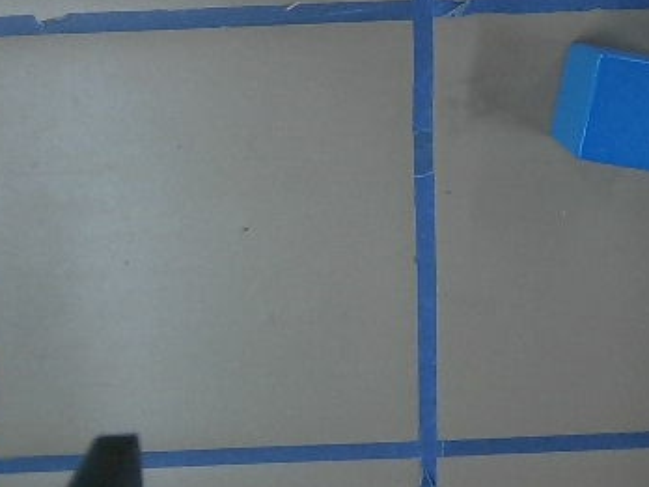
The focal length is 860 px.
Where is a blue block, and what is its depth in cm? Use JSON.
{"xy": [623, 107], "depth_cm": 38.5}
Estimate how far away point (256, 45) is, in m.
0.429
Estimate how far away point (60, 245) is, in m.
0.448
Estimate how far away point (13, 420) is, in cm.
46.7
